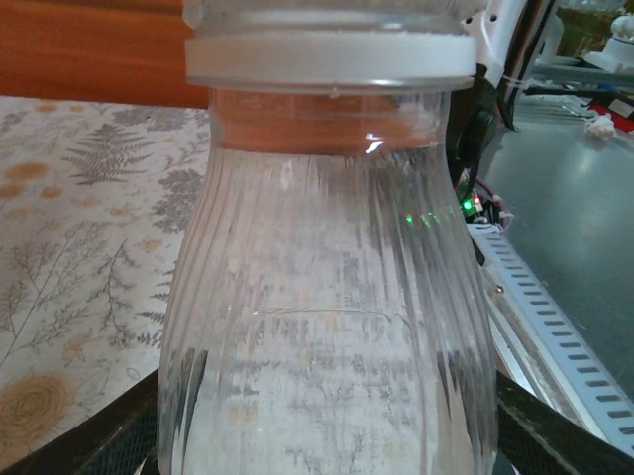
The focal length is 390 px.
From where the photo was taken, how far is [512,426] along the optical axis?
63mm

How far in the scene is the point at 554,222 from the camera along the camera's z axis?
44.6 cm

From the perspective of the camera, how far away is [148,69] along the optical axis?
1.924 feet

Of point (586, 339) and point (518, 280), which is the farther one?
point (518, 280)

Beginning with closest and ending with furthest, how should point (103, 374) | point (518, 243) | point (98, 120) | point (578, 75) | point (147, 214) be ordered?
point (103, 374), point (147, 214), point (518, 243), point (98, 120), point (578, 75)

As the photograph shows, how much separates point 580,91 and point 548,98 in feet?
0.193

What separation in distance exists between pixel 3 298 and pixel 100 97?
0.430m

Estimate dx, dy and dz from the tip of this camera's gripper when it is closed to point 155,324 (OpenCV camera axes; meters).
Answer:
(-0.119, 0.030, 0.182)

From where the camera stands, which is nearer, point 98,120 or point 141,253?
point 141,253

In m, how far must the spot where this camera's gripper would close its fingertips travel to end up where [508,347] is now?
0.249

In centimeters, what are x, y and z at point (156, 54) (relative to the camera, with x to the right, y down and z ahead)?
(-24.2, -27.3, 57.5)

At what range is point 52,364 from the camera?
24.4cm

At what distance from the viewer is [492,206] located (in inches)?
17.54

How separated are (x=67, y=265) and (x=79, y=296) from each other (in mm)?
39

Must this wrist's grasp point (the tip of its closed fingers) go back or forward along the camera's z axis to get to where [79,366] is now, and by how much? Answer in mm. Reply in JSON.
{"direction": "forward", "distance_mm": 150}

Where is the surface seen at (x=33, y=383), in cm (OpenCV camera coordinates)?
(-17.4, 9.0, 23.3)

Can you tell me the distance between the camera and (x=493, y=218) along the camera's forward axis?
434mm

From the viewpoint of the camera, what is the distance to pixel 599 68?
111.8 cm

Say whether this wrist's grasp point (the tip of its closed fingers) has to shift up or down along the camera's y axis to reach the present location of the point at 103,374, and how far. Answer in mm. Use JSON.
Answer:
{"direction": "down", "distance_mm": 55}

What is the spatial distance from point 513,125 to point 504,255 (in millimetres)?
413

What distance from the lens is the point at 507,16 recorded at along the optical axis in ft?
0.976

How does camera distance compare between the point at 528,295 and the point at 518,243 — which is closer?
the point at 528,295

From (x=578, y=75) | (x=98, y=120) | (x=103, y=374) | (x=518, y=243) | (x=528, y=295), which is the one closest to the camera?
(x=103, y=374)

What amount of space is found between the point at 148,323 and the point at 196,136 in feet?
1.033

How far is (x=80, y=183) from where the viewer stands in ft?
1.318

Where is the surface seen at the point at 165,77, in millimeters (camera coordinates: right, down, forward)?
(-235, -247, 596)

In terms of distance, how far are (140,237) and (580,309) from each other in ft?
1.294
